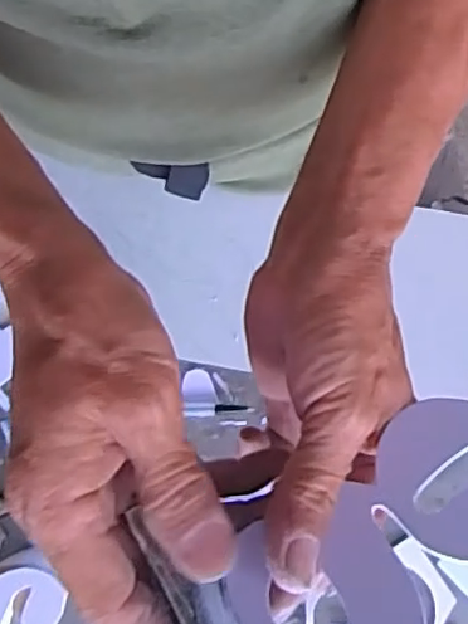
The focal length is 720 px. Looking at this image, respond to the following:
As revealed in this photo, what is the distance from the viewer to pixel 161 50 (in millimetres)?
319

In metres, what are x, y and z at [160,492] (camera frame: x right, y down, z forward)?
(-0.023, 0.059, 0.261)

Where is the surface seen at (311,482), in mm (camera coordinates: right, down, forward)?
(29, 59, 268)

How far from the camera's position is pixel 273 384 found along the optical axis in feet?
1.089

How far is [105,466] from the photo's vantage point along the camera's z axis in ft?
0.863

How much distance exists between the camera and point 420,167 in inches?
11.96

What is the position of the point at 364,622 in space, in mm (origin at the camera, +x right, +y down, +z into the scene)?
(46, 105, 262)

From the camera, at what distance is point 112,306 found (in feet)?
0.872

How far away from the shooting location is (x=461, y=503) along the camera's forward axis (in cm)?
27.5

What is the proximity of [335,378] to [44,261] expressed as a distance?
0.114 metres

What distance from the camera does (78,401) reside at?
0.835 ft

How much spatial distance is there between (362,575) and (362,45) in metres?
0.226

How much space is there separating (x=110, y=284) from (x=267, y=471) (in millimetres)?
123

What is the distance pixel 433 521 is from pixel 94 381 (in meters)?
0.133

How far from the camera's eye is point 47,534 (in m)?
0.255

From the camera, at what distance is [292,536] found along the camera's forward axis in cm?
26.1
